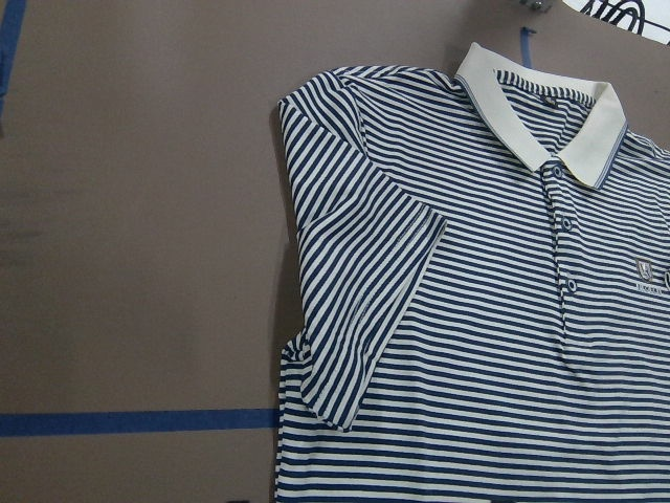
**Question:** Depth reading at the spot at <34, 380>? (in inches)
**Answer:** 9.1 in

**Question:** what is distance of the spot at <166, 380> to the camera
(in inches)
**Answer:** 9.9 in

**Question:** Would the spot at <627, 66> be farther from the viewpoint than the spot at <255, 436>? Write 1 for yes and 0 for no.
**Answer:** 1

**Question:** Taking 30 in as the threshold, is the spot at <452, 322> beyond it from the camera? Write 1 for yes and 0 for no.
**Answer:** 0

